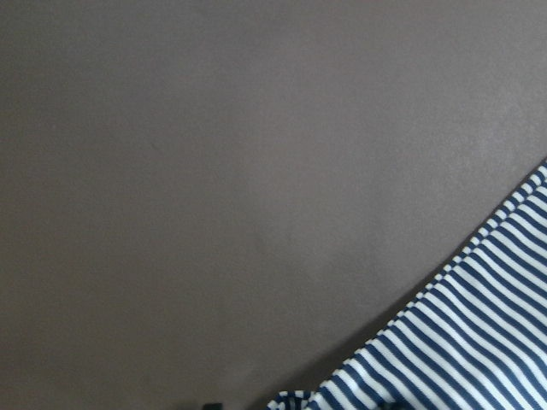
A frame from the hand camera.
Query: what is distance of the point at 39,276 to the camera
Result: About 15.7 centimetres.
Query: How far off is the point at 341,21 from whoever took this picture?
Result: About 18.7 centimetres.
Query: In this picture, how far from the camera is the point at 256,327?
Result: About 16.2 centimetres.
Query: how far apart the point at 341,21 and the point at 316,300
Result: About 12.9 centimetres.
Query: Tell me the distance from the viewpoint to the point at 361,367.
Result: About 15.5 centimetres.
